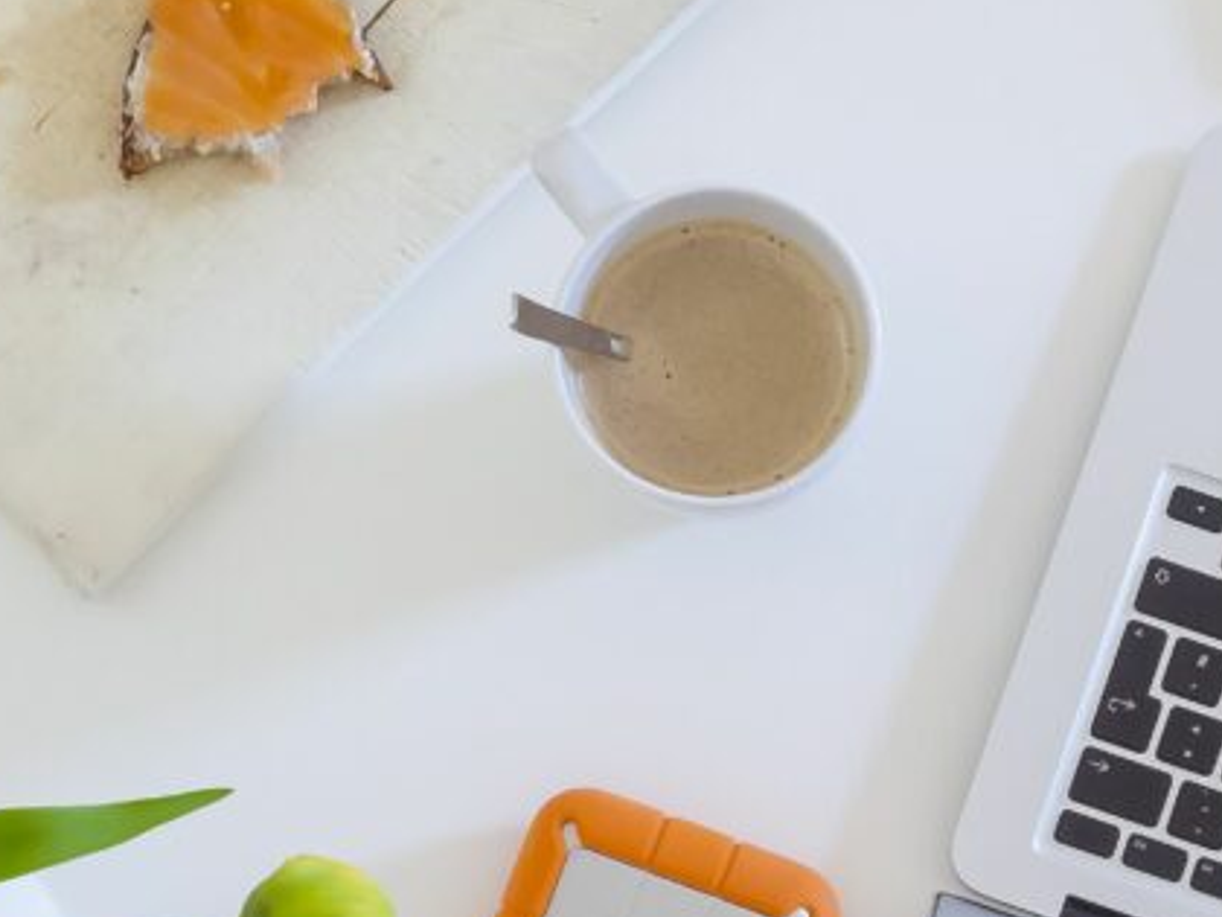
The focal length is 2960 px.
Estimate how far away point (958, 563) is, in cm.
82.1
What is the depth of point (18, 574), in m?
0.819
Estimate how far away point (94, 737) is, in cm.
81.9
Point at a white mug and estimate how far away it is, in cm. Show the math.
Position in the image: (661, 213)
Endpoints: (539, 152), (851, 438)
Apparent size = sqrt((851 - 539)^2 + (438 - 152)^2) = 423 px
True size: about 11.1 cm
Distance = focal length * true size / apparent size = 2960 * 11.1 / 423 = 77.7 cm
